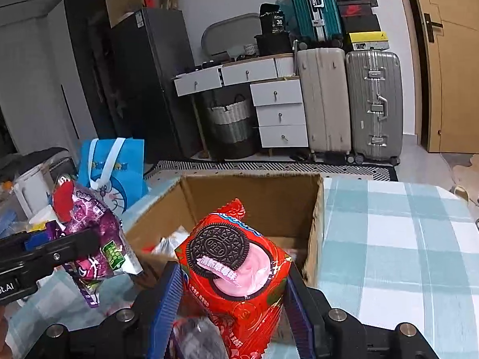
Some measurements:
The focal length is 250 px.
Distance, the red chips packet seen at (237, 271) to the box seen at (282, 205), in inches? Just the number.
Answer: 8.8
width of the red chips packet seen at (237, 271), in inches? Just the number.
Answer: 1.6
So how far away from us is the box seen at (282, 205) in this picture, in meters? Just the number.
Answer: 0.310
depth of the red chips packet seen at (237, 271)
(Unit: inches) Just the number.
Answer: 3.8
